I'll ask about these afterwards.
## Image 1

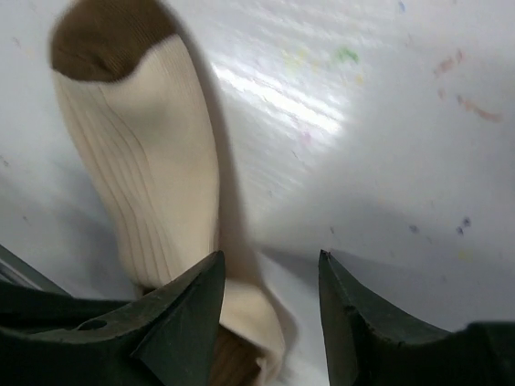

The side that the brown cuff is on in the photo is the left.
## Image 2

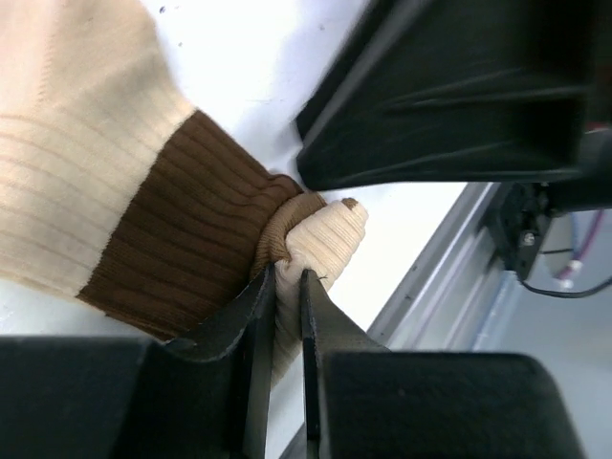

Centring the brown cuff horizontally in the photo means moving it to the right.
